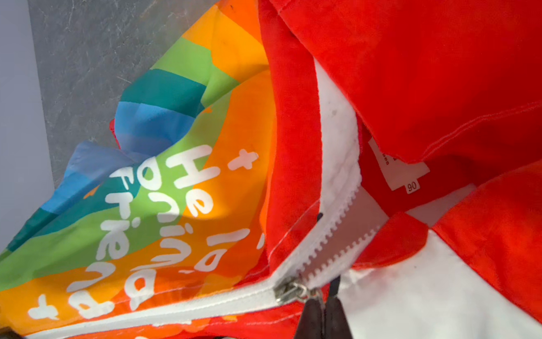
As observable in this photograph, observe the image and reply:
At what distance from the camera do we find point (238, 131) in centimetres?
18.8

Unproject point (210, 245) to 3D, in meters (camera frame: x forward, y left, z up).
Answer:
(0.181, 0.035, -0.044)

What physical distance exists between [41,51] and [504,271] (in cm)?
75.7

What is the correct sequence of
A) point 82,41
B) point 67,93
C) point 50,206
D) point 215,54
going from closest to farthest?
1. point 215,54
2. point 50,206
3. point 82,41
4. point 67,93

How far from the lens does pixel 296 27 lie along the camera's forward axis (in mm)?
124

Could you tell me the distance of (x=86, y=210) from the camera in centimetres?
24.1

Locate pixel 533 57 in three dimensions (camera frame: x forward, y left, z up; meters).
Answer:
(0.108, -0.123, 0.049)

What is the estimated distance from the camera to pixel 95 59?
444mm

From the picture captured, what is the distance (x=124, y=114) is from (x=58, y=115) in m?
0.353

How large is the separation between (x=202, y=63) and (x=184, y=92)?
3.3 cm

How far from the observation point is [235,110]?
7.61 inches

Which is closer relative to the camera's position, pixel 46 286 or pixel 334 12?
pixel 334 12

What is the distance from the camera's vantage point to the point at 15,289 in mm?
229

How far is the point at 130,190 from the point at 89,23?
1.124 feet

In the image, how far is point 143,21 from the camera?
1.148 feet

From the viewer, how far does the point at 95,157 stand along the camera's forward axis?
0.923ft

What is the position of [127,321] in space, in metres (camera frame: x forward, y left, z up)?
(0.193, 0.085, -0.087)

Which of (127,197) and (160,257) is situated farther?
(127,197)

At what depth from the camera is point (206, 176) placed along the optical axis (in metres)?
0.193

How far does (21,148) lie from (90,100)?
0.903ft

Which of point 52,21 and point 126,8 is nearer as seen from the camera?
point 126,8

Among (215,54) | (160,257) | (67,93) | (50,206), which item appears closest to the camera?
(160,257)

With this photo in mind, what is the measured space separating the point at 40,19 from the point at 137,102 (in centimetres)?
44.6
